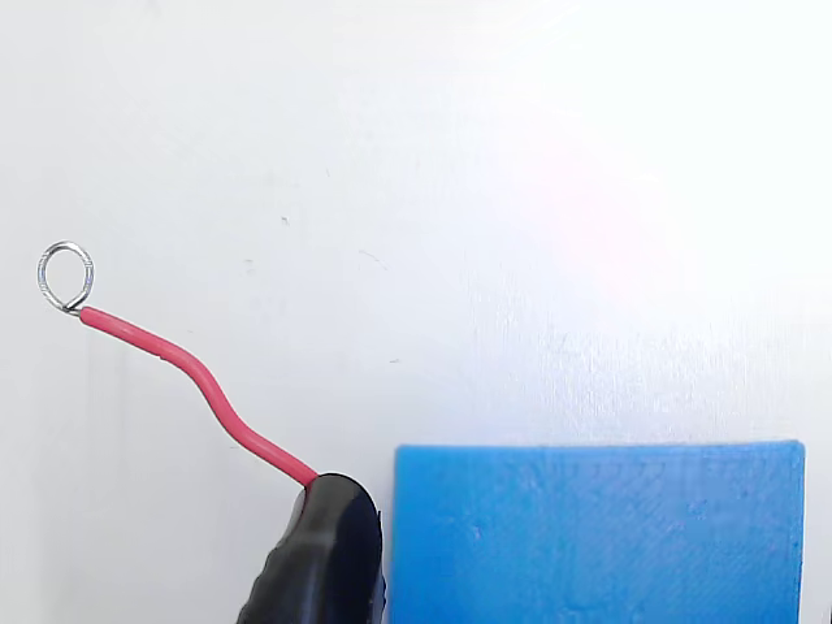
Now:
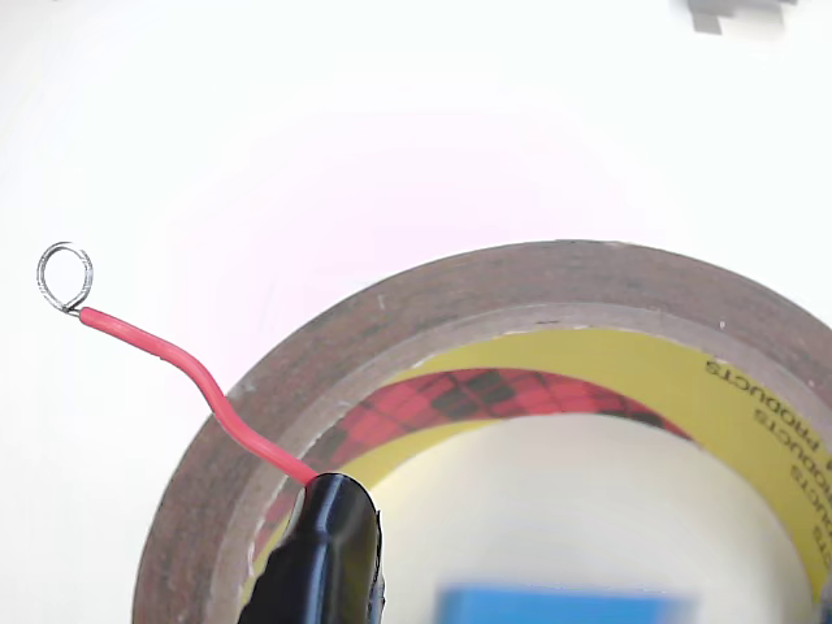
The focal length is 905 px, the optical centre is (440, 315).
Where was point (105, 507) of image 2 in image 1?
out of view
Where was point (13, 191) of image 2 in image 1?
out of view
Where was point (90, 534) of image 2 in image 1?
out of view
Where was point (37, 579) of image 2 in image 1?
out of view
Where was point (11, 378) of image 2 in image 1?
out of view
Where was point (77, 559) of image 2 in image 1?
out of view
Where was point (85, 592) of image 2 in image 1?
out of view
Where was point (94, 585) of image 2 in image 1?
out of view
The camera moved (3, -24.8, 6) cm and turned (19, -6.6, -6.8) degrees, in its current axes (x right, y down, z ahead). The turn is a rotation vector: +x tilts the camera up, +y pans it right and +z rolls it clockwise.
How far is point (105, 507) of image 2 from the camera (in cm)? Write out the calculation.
Same point in image 1: out of view, so can't triangulate
Depth ≈ 23.8 cm
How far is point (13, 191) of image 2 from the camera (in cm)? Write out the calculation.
Same point in image 1: out of view, so can't triangulate
Depth ≈ 30.1 cm
